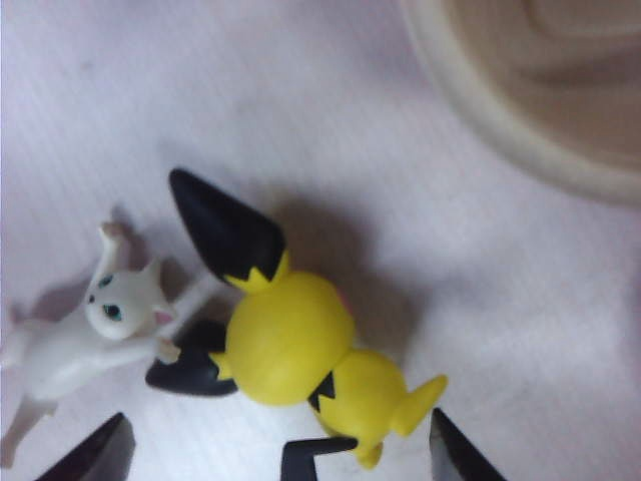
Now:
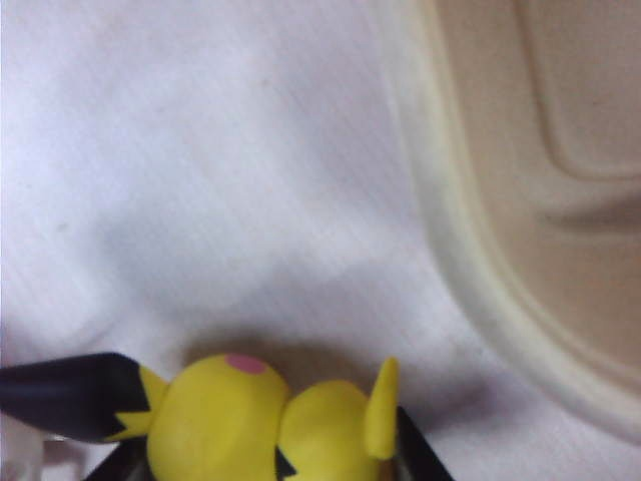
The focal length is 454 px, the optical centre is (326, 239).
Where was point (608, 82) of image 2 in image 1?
out of view
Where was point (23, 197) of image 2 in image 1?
[54, 41]
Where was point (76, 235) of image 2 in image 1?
[100, 78]
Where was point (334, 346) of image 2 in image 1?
[324, 190]
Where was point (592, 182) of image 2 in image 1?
[562, 47]
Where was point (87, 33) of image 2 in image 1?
out of view
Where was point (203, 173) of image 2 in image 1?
[217, 23]
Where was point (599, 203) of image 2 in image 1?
[567, 67]
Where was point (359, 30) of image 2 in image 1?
out of view
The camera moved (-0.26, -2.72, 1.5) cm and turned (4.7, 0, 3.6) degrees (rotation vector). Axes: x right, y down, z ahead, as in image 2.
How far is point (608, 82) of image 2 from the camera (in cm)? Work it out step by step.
Same point in image 1: out of view, so can't triangulate
Estimated depth: about 9.1 cm
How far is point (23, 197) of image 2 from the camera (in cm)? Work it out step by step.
Same point in image 1: (54, 41)
Lens distortion: small
Corrected for the turn = (54, 41) rotated by (-4.7, 0, -3.6) degrees = (52, 101)
Disparity in y = 101 - 197 = -96 px
Pixels from centre = 101 - 239 = -138 px
Depth = (focal length * move down - pixels from centre * move ahead) / disparity = (454 * (-2.72) - (-138) * 1.5) / (-96) = (-1234.88 - (-207)) / (-96) = -1027.88 / (-96) = 10.7 cm
